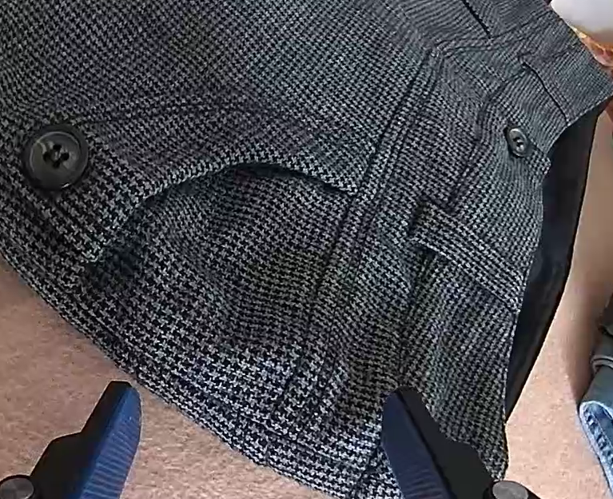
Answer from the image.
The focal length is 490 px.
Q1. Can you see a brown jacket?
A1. No.

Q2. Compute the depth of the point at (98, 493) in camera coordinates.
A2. Maybe 7.5 cm.

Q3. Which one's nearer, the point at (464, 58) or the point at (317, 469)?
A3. Should be the point at (317, 469).

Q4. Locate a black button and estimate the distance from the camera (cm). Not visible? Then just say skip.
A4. (55, 154), 11.7 cm

